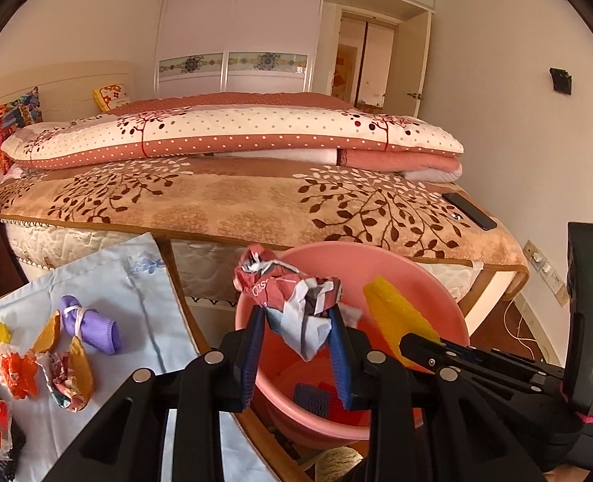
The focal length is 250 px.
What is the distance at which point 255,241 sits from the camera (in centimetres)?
37.3

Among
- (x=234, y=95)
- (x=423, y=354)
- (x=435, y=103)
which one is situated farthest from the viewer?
(x=435, y=103)

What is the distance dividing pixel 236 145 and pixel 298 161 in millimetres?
152

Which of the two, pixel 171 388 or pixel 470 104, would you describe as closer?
pixel 171 388

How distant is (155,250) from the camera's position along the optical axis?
0.273 meters

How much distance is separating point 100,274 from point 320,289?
0.275m

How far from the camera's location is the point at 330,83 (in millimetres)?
2566

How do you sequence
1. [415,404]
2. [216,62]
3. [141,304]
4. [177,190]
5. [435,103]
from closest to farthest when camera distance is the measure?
[415,404]
[141,304]
[177,190]
[435,103]
[216,62]

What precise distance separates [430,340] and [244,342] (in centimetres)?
13.2

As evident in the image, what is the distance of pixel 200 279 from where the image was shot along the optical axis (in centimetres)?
43.7

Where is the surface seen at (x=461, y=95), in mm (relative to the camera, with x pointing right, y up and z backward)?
(1353, 1203, -1403)

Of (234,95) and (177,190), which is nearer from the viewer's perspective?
(177,190)

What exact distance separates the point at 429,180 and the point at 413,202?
0.677ft

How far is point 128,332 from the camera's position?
186 mm

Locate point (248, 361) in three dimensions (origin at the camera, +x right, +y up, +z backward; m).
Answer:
(-0.017, -0.043, -0.079)

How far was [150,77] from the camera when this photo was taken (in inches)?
73.85

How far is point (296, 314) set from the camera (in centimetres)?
10.5

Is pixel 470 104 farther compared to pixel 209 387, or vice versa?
pixel 470 104

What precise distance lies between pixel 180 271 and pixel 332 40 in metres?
3.046

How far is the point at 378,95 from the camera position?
9.580 feet

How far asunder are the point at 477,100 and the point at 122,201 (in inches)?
84.43

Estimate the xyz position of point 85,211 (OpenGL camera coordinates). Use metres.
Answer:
(-0.422, 0.063, -0.353)

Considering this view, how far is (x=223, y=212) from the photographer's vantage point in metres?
0.381
